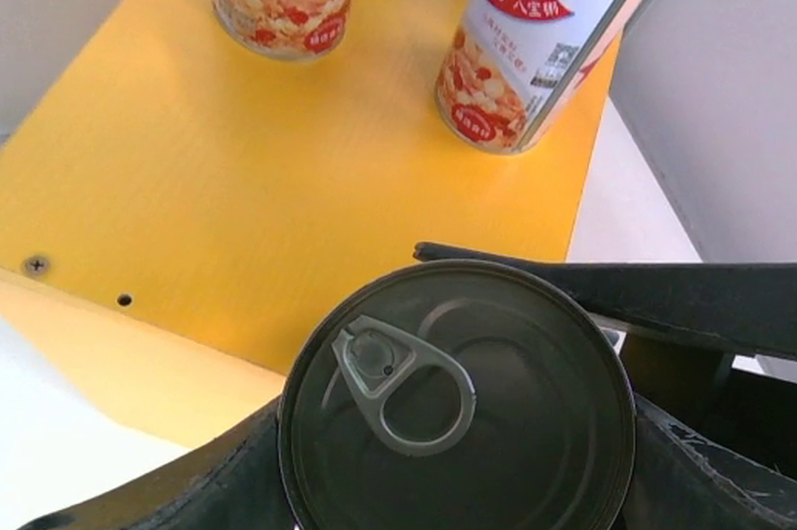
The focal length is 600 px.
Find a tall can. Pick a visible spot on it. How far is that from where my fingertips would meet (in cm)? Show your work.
Where the fingertips would meet: pixel (461, 407), depth ~ 14.9 cm
Tall can: pixel (285, 8), depth ~ 26.0 cm
Forward = object depth - fingertip depth = 26.0 - 14.9 = 11.1 cm
Right of the fingertips ~ -7.8 cm
Down from the fingertips ~ -16.0 cm
Distance = sqrt(forward**2 + right**2 + down**2) = sqrt(11.1**2 + (-7.8)**2 + (-16.0)**2) = 21.0 cm
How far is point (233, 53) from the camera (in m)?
0.28
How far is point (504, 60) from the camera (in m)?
0.26
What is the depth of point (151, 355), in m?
0.27
